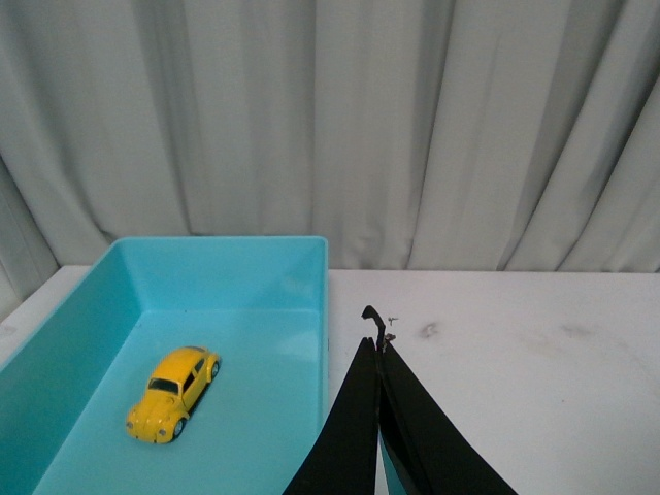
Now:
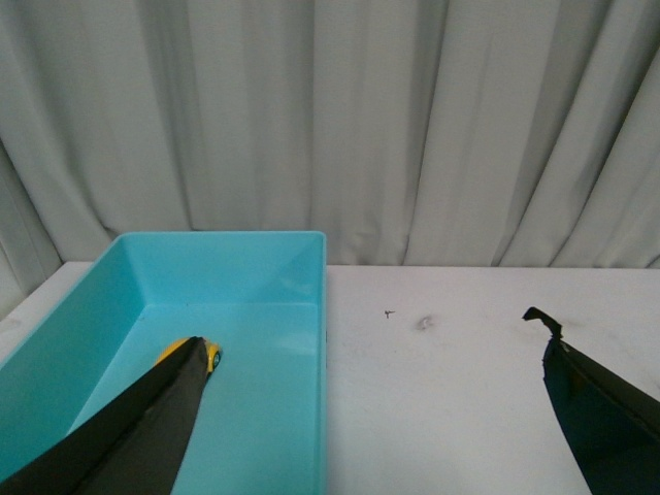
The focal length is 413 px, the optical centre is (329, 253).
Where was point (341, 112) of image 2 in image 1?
[344, 114]
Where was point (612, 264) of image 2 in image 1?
[620, 268]
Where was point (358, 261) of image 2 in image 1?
[360, 265]
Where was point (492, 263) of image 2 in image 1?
[498, 267]
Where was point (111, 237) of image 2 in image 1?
[108, 241]
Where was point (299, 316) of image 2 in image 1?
[300, 322]
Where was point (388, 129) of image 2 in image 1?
[392, 131]
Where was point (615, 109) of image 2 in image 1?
[626, 110]
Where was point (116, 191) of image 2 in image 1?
[112, 194]
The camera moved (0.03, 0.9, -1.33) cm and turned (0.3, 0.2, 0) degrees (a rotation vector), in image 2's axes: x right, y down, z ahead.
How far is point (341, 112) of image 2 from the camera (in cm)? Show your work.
In image 1: (344, 114)
Lens distortion: small
With the camera's turn undone = (344, 114) rotated by (-0.3, -0.2, 0) degrees = (343, 116)
Disparity in y = 116 - 112 = 4 px, too small to triangulate
Depth by eye ≈ 46.7 cm
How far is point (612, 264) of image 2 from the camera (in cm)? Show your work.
In image 1: (620, 268)
Lens distortion: small
With the camera's turn undone = (620, 268) rotated by (-0.3, -0.2, 0) degrees = (618, 270)
Disparity in x = 618 - 612 = 6 px, too small to triangulate
Depth by eye ≈ 61.0 cm
